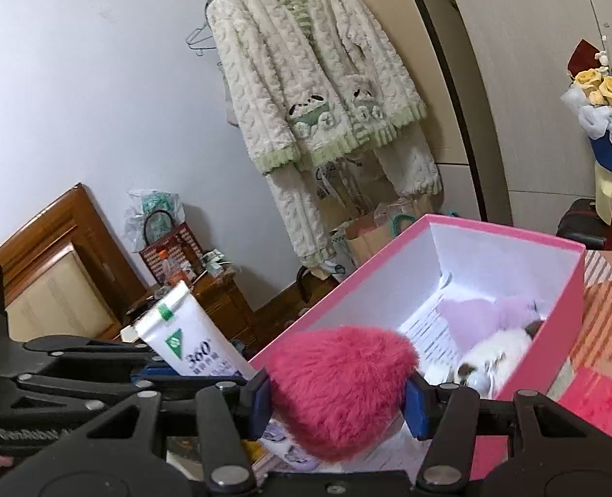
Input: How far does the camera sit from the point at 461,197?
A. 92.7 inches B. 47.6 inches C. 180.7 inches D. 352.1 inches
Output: B
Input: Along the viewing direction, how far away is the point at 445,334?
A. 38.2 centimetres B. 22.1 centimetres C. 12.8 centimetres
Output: A
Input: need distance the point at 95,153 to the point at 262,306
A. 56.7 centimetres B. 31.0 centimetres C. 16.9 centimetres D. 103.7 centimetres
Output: D
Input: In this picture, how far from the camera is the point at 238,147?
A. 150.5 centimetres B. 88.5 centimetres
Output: A
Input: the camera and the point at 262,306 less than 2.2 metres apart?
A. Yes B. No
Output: A
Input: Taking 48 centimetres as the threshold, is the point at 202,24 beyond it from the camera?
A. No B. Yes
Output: B
